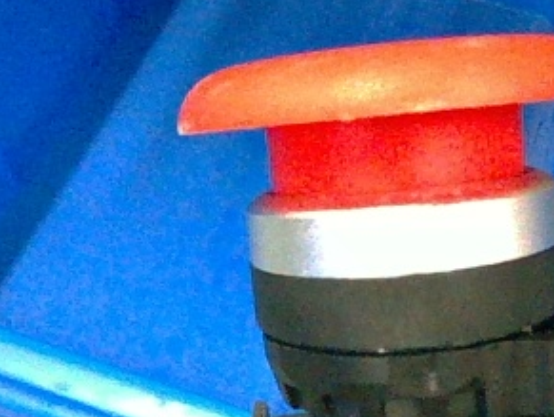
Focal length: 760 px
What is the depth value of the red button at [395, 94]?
That's 0.062 m.
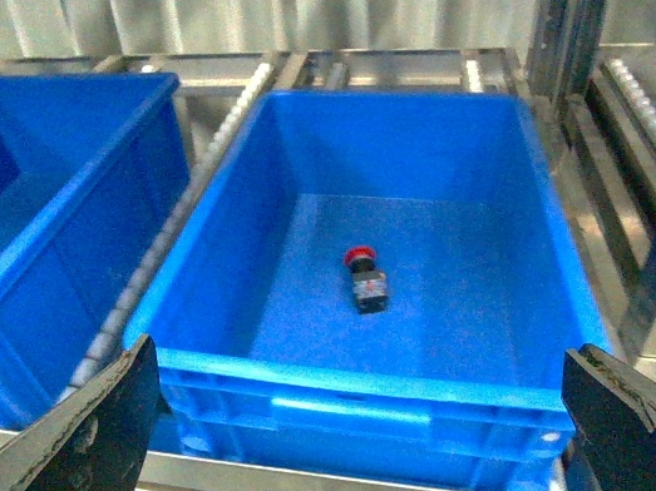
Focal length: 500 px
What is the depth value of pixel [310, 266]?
That's 0.647 m.
